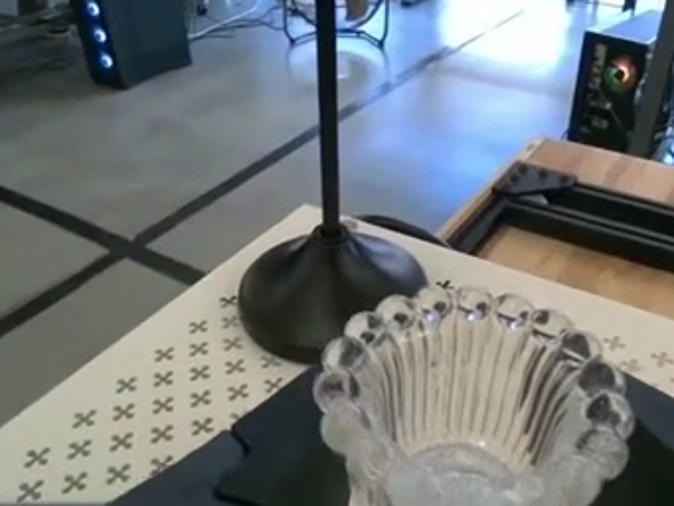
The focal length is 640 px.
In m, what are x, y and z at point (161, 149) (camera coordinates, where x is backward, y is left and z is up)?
(-2.777, 0.726, 0.432)

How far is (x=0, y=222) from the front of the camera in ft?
7.700

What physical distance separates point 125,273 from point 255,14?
2.727 meters

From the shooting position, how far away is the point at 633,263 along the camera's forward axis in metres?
0.508

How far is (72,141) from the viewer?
113.26 inches

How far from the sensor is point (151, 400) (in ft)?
0.673

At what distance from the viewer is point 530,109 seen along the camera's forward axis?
2888 mm

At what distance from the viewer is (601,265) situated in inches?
20.02

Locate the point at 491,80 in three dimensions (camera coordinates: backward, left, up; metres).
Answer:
(-3.206, -0.787, 0.875)

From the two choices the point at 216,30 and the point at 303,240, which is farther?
the point at 216,30

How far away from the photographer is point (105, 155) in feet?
9.021

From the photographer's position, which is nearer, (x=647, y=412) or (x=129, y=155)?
(x=647, y=412)

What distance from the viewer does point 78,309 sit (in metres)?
1.907

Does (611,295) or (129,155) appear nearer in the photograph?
(611,295)

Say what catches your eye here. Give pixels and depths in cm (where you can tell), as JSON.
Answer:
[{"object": "squat clear candle stick holder", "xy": [471, 427]}, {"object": "white platform", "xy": [141, 402], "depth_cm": 20.4}, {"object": "black holder", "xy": [329, 206], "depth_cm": 21.7}]

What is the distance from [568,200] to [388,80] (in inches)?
111.61

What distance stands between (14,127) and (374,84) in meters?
1.665

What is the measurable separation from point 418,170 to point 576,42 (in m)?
1.763
